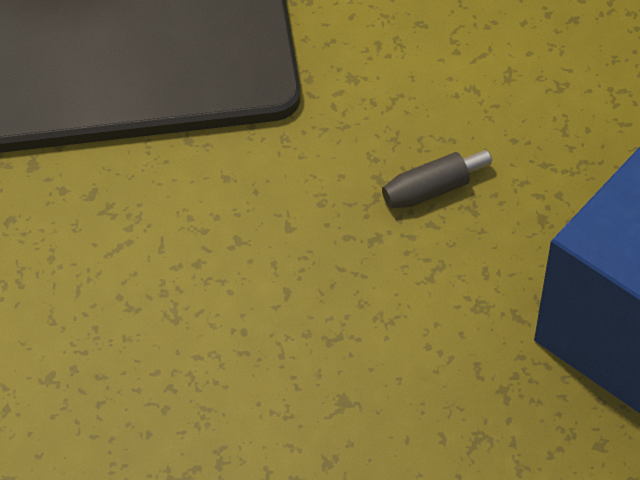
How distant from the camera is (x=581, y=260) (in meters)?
0.52

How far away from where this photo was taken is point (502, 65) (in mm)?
638

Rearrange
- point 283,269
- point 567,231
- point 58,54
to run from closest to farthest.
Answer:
point 567,231, point 283,269, point 58,54

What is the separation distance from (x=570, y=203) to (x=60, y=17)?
0.20m

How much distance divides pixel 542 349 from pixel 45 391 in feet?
0.53

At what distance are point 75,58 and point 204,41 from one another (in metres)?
0.05

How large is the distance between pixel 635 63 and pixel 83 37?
0.20 meters

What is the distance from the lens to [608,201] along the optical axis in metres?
0.53

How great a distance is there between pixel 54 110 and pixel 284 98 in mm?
81

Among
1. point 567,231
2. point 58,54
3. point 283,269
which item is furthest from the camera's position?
point 58,54

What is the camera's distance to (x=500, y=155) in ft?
2.02

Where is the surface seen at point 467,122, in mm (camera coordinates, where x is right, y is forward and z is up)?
(52, 624, 41)

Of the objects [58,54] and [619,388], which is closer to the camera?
[619,388]

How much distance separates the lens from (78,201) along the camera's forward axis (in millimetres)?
607

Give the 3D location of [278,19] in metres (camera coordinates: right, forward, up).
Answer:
(-0.015, 0.641, 0.080)

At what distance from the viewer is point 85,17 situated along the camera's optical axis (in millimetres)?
643

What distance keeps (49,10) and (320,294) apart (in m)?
0.15

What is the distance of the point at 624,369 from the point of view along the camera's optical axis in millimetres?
545

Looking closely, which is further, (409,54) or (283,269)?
(409,54)

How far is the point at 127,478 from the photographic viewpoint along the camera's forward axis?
54.8 centimetres

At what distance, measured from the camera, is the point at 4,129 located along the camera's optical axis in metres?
0.61

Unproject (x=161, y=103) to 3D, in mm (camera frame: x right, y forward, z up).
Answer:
(-56, 620, 48)

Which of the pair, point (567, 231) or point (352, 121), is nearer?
point (567, 231)
